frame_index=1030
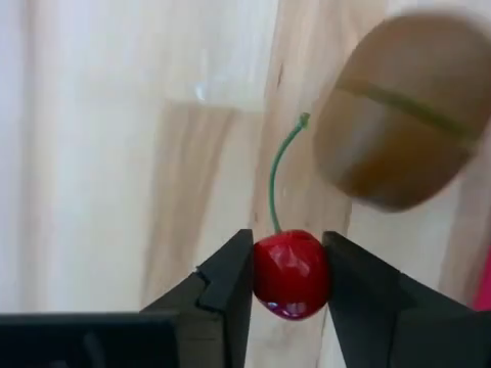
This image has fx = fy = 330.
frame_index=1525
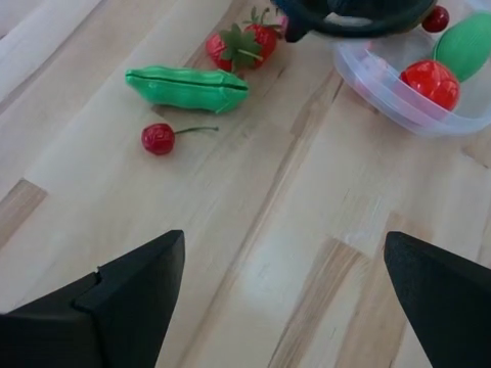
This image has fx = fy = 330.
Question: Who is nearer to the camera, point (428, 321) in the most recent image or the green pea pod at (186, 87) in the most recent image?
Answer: point (428, 321) in the most recent image

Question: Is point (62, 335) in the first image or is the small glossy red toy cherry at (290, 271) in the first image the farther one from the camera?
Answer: small glossy red toy cherry at (290, 271) in the first image

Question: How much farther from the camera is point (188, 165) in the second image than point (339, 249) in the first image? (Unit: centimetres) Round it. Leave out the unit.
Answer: 17

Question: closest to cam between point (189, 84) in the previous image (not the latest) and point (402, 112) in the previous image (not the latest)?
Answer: point (402, 112) in the previous image (not the latest)

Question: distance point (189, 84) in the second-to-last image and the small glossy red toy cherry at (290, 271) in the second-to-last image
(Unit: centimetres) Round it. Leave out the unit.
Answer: 9

